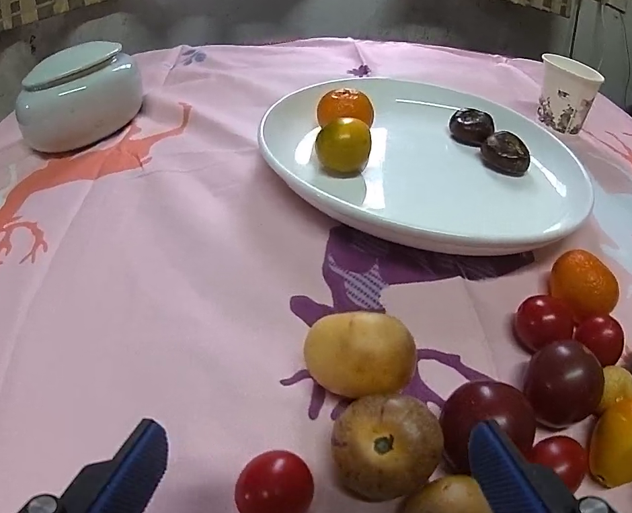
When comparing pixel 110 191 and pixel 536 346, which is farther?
pixel 110 191

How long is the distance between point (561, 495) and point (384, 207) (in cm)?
21.4

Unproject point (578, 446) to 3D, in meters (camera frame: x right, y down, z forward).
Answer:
(0.107, 0.073, 0.129)

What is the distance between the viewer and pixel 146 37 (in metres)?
0.866

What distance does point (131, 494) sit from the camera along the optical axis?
78mm

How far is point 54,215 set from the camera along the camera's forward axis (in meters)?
0.262

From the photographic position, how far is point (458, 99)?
1.217 feet

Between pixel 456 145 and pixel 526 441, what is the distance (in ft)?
0.887

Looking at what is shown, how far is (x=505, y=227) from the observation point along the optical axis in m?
0.254

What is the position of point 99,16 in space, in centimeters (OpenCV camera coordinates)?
(-52.9, -61.8, 79.9)

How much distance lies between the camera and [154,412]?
6.35 inches

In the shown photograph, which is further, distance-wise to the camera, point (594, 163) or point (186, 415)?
point (594, 163)

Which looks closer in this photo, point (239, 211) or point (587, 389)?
point (587, 389)

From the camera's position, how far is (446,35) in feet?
3.102

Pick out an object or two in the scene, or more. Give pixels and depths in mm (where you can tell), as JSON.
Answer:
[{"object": "pink-clothed worktop", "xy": [82, 319], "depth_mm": 195}, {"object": "white plate", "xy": [425, 219]}, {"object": "red tomato", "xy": [275, 489], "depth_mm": 121}]

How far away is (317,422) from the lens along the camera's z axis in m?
0.163

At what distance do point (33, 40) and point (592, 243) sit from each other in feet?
3.995

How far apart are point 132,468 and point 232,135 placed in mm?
297
